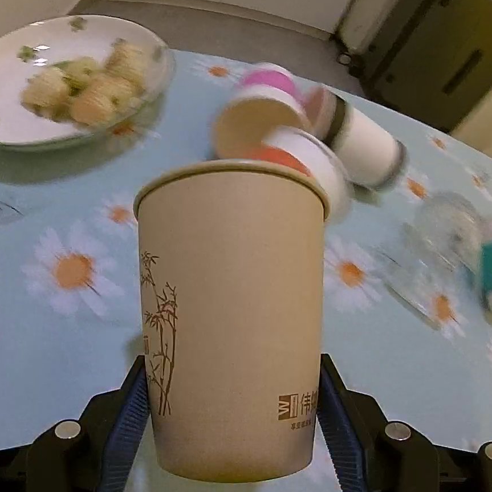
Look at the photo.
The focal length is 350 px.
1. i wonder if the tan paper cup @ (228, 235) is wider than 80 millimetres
No
